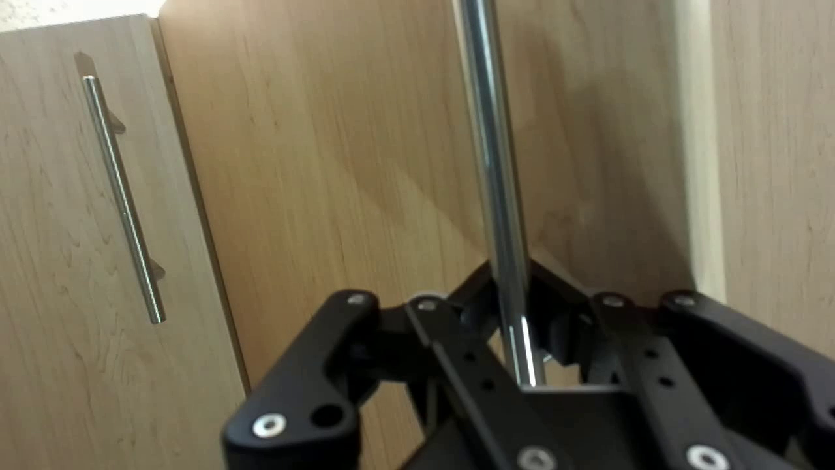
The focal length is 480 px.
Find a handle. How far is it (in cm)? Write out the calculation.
Pixel: (143, 263)
Edges: (90, 75), (161, 322)
Span in pixels = √((161 − 90)² + (322 − 75)²) = 257 px
True span ≈ 20.2 cm
Distance = focal length × true span ÷ span in pixels = 480 × 20.2 ÷ 257 = 37.7 cm
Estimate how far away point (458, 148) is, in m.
0.439
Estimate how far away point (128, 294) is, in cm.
42.3
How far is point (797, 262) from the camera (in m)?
0.516
